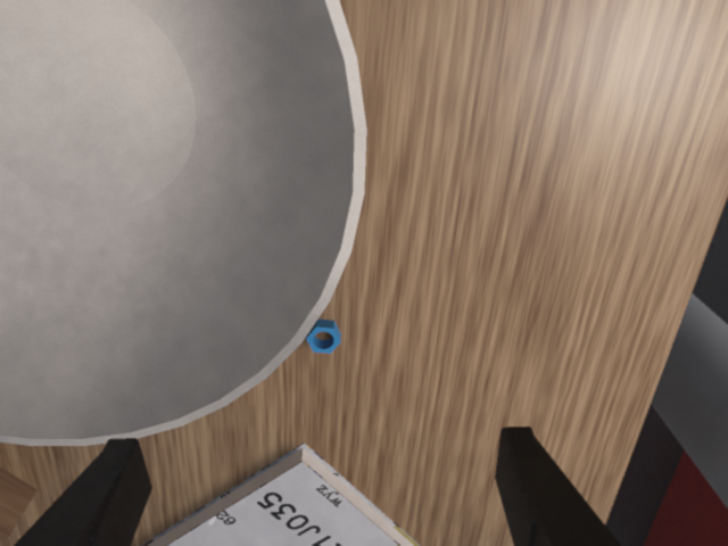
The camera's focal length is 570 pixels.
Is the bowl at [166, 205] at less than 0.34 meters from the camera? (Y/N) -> Y
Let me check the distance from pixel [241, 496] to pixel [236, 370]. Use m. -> 0.126 meters
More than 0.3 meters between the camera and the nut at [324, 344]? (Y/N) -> N
